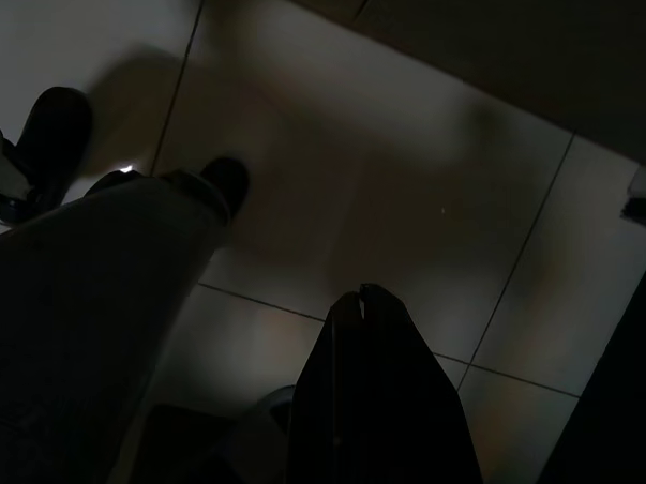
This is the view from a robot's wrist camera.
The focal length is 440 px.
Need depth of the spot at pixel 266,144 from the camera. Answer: about 57.8 centimetres
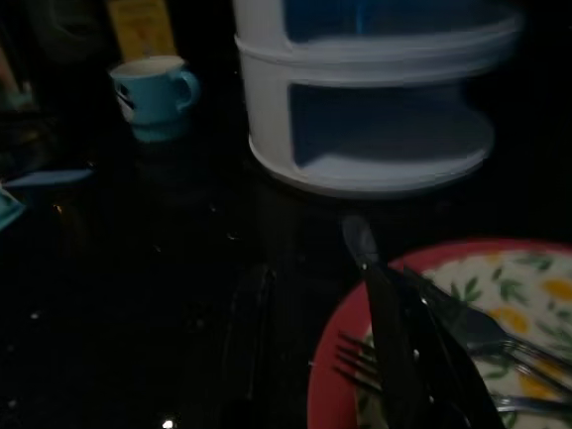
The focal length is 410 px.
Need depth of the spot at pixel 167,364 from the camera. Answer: about 22.4 centimetres
